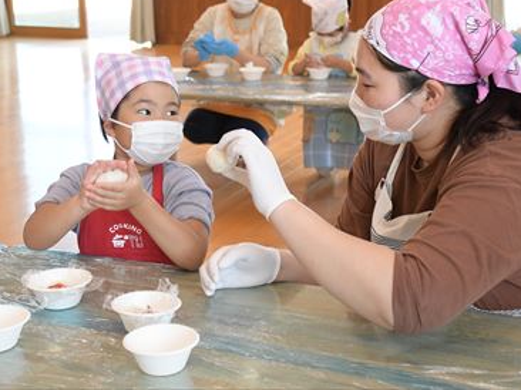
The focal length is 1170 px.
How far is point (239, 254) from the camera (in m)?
2.117
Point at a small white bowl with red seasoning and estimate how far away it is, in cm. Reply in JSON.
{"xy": [59, 286], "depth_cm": 210.4}
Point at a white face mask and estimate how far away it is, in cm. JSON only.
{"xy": [379, 121], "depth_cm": 214.0}
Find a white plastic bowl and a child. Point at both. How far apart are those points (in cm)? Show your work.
White plastic bowl: pixel (161, 348), depth ≈ 187.9 cm
Child: pixel (148, 168), depth ≈ 253.8 cm
Difference across the image ≈ 28.8 cm
Depth difference = 253.8 − 187.9 = 65.9 cm
Total distance = √(difference across the image² + depth difference²) = √(28.8² + 65.9²) = 71.9 cm
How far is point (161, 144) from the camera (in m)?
2.446
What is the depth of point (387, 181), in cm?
231.5
